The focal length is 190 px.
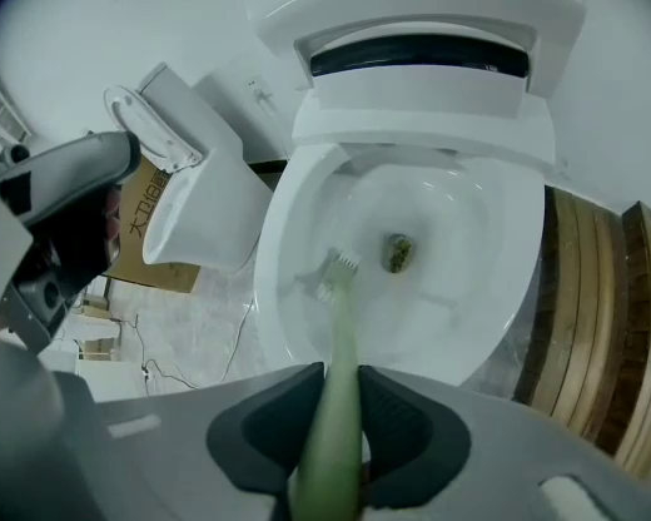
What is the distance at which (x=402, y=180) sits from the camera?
1.165ft

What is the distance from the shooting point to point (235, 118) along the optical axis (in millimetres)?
643

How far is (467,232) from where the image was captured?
0.905 feet

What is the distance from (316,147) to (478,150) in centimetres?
25.8

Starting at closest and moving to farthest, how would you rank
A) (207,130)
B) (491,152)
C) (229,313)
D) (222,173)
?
1. (491,152)
2. (207,130)
3. (222,173)
4. (229,313)

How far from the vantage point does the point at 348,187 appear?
0.389 meters

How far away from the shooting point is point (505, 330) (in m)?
0.133

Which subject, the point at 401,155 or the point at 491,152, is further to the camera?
the point at 401,155

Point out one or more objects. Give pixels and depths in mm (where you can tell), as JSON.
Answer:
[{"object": "toilet brush", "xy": [339, 327]}, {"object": "white ceramic toilet bowl", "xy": [276, 249], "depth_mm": 285}]

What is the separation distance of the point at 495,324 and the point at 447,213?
240 millimetres

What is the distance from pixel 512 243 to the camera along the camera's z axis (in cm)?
16.0

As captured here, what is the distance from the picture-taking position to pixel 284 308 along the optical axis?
26.6cm

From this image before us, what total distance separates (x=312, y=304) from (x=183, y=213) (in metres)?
0.558

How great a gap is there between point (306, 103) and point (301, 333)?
0.396 meters

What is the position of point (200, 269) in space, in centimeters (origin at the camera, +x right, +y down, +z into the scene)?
(-74.7, 4.7, 103.9)

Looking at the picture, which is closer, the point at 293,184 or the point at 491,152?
the point at 491,152

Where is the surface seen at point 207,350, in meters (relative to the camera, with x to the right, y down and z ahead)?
(-0.643, 0.466, 0.872)

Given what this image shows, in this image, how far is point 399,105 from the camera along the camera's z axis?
8.39 inches
